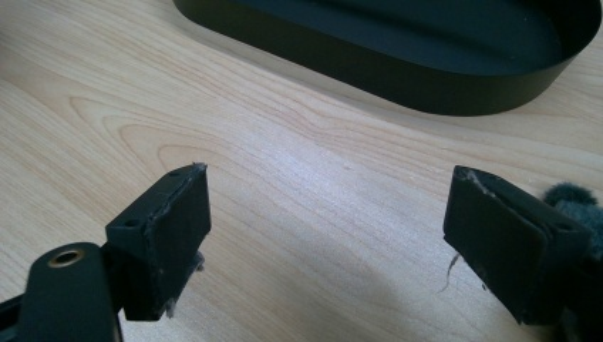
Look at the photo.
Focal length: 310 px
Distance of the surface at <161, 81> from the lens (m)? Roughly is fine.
Maybe 0.19 m.
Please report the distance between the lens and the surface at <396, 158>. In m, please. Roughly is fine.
0.16 m.
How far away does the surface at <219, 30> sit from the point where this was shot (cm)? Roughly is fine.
Maybe 21 cm.
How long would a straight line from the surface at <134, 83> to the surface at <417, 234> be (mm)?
About 186 mm, straight-line.
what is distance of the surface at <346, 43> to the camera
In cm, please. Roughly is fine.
16 cm, roughly.
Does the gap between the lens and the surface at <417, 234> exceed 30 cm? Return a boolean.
false
